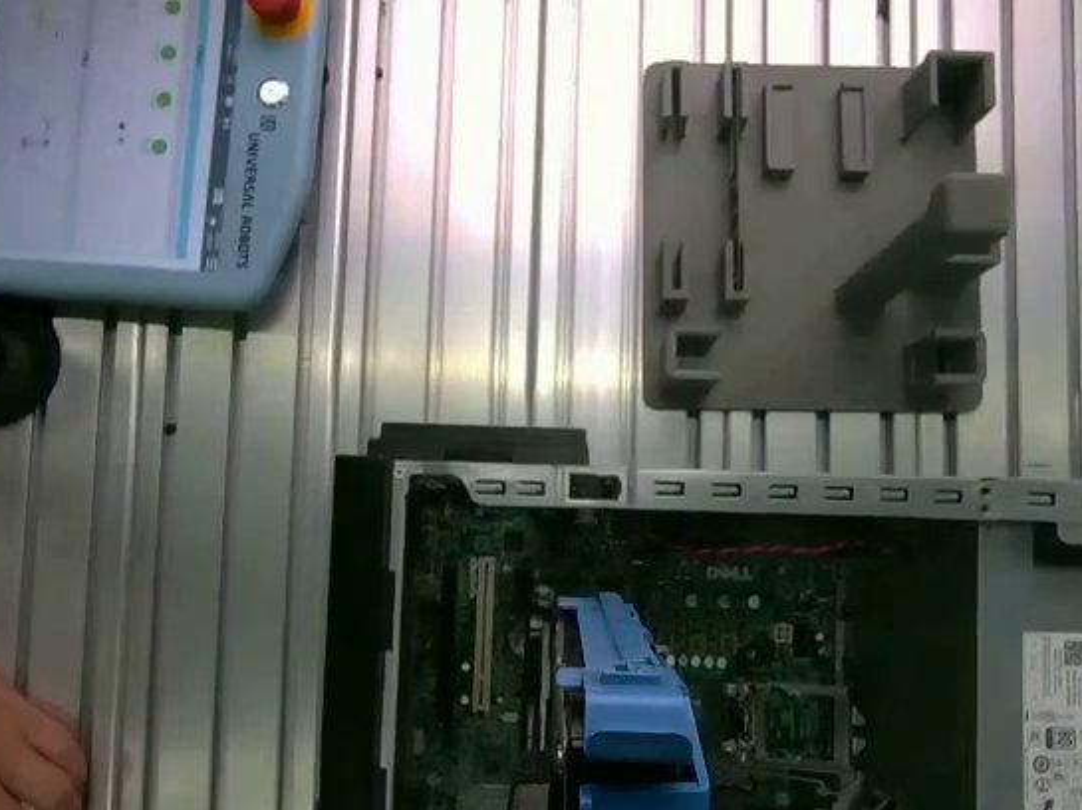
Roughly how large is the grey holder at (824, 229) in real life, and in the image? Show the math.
Physical span ≈ 21.5 cm
Edges: (826, 68), (826, 409)
Span in pixels = 409 − 68 = 341 px
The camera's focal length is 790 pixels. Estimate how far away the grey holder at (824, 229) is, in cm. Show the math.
Distance from the camera = focal length × physical span / span in pixels = 790 × 21.5 / 341 = 49.8 cm
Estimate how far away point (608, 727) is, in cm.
13.0
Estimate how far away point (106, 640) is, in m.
0.468
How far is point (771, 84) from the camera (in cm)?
48.0
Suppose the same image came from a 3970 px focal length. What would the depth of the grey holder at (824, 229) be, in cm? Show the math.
Distance from the camera = focal length × physical span / span in pixels = 3970 × 21.5 / 341 = 250.3 cm
